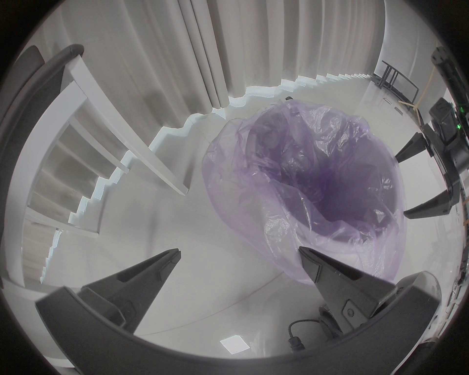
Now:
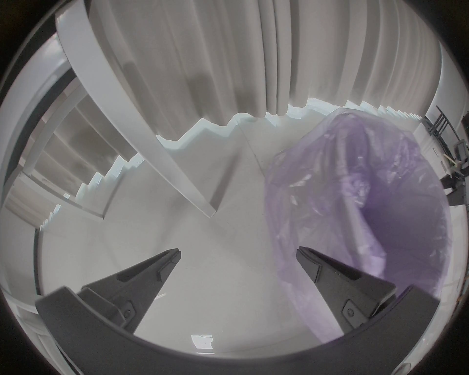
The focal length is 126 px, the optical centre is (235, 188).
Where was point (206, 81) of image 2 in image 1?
[159, 96]
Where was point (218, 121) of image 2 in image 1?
[175, 125]
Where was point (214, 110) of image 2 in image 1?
[170, 117]
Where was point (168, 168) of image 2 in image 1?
[146, 152]
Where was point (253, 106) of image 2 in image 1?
[200, 106]
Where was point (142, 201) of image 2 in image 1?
[129, 204]
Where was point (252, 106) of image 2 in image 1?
[199, 106]
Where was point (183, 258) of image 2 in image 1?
[172, 232]
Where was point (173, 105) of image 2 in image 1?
[137, 121]
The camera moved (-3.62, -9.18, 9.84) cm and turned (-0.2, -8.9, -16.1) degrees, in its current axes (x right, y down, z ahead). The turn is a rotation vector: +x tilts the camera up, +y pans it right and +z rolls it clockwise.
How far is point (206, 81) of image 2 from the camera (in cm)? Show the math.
In image 1: (159, 96)
Lens distortion: too large to triangulate
Depth by eye ~ 30.8 cm
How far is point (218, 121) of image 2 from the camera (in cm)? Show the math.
In image 1: (175, 125)
Lens distortion: too large to triangulate
Depth by eye ~ 43.8 cm
